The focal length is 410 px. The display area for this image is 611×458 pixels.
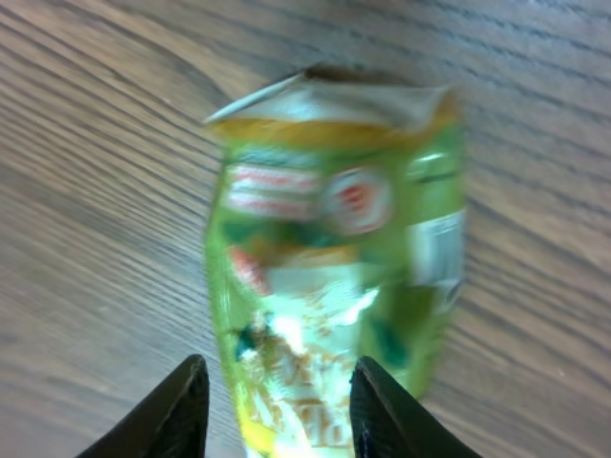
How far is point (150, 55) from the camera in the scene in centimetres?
12.8

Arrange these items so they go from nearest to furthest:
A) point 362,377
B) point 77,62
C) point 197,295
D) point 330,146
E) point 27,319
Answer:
point 362,377
point 330,146
point 77,62
point 197,295
point 27,319

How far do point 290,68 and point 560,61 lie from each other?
72 millimetres

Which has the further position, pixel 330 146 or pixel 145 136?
pixel 145 136

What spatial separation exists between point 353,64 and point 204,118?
0.164ft

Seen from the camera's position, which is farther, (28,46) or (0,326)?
(0,326)

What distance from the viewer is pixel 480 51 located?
0.11 metres

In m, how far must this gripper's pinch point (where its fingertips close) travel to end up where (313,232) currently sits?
0.04

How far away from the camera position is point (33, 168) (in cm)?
15.3

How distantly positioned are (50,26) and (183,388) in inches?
4.98

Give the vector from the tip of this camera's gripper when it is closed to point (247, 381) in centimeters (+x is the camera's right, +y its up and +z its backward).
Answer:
(-1.0, -1.0, -2.5)

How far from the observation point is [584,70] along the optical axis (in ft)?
0.36

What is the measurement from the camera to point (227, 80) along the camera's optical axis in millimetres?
127

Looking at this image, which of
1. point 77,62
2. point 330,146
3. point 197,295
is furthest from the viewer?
point 197,295

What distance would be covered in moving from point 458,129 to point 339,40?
0.140ft

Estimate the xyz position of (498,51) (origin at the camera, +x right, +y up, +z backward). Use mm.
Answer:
(51, 47, -112)

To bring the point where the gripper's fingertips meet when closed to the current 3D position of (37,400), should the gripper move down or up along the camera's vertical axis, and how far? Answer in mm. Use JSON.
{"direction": "down", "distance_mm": 58}

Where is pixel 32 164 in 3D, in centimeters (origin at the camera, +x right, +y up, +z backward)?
(-10.6, 2.5, -15.2)

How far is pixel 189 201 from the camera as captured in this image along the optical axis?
0.15 meters

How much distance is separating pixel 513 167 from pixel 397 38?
0.164 feet

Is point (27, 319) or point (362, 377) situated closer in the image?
point (362, 377)

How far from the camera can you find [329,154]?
0.11 metres

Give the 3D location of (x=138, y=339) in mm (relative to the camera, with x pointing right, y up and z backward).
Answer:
(-75, -49, -180)

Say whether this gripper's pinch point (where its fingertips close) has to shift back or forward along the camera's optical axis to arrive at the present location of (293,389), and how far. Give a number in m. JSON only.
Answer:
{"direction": "forward", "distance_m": 0.022}

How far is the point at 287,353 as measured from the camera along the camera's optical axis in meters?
0.12

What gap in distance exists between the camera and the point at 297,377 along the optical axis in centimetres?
11.6

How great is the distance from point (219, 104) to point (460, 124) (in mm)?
73
